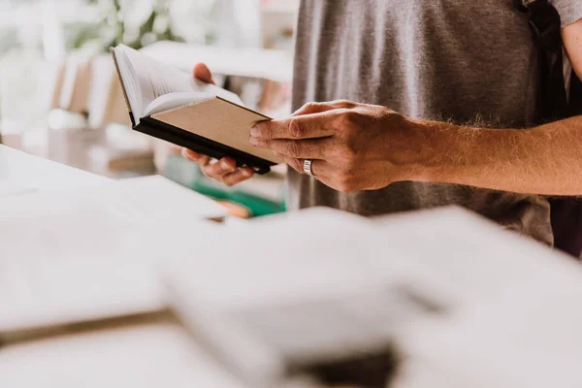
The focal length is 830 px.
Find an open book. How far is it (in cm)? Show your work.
Position in the image: (188, 111)
Edges: (114, 60), (277, 163)
Apparent size = √((277 − 114)² + (163 − 60)²) = 193 px
Physical size ≈ 19.0 cm
Distance = focal length × physical size / apparent size = 830 × 19.0 / 193 = 81.7 cm
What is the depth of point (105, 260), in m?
0.669
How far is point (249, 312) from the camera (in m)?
0.577
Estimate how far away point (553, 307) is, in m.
0.584
